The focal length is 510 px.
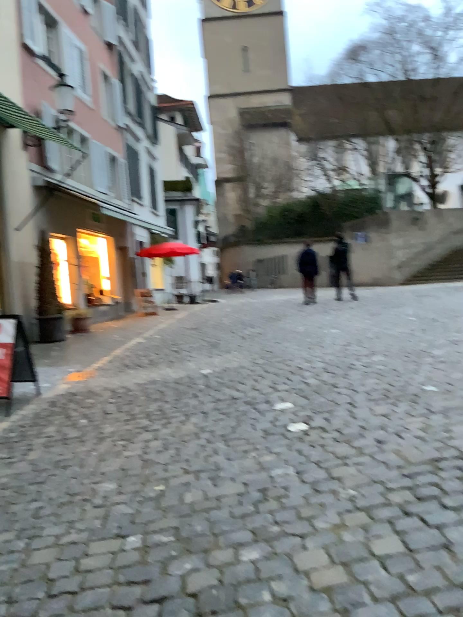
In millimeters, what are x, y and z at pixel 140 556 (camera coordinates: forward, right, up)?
(2375, -421, -1187)

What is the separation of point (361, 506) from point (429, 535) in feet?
1.23

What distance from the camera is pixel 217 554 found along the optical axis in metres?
2.30

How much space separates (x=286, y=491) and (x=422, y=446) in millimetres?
937

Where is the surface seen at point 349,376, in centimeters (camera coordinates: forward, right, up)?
(486, 114, -71)

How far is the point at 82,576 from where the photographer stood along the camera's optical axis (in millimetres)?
2287

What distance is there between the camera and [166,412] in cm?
453

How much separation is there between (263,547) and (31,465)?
6.90ft

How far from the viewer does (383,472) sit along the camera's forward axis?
2848mm

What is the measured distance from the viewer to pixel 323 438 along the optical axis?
3445 mm

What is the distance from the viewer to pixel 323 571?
207cm

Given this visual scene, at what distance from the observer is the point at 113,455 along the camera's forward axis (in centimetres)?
368

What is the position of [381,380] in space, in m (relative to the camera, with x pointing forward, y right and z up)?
(4.55, 1.34, -0.71)

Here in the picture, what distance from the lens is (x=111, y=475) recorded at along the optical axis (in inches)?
132

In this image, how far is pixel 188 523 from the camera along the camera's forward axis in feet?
8.57
